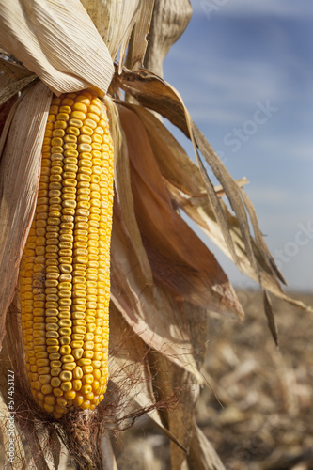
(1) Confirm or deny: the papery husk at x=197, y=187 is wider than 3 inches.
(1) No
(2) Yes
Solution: (1)
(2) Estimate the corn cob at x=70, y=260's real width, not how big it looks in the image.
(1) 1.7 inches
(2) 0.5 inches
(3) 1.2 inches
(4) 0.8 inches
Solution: (1)
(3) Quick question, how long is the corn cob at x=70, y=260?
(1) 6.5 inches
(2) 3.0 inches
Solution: (1)
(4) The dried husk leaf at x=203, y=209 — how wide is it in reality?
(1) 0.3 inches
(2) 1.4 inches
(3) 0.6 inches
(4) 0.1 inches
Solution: (2)
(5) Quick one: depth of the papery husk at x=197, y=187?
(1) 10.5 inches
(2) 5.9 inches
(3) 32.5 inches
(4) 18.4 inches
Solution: (4)
